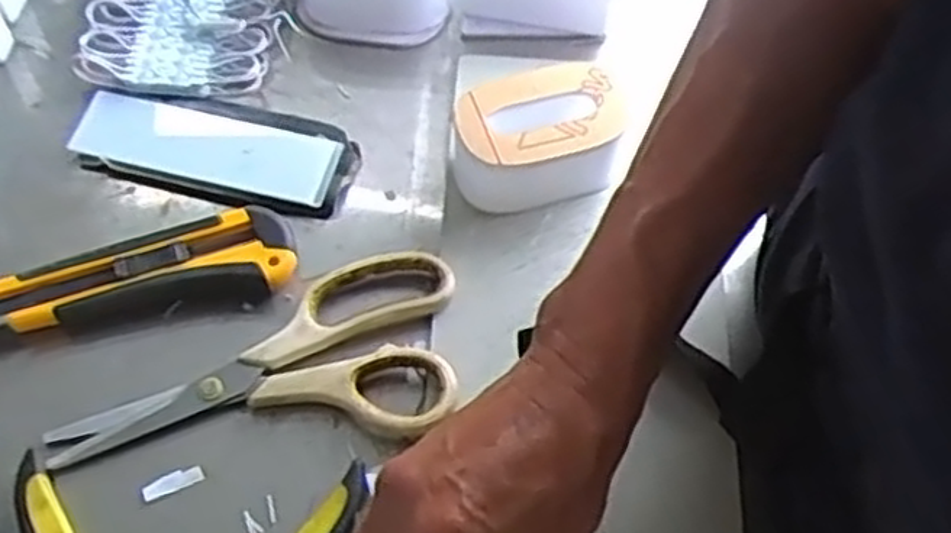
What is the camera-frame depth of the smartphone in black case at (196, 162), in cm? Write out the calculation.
Edges: (74, 129), (355, 175)
Physical size parallel to the image plane ≈ 14.7 cm
Apparent size = √((355 − 74)² + (175 − 129)²) = 285 px
Focal length ≈ 990 px
Distance = focal length × physical size ÷ apparent size = 990 × 14.7 ÷ 285 = 51.1 cm
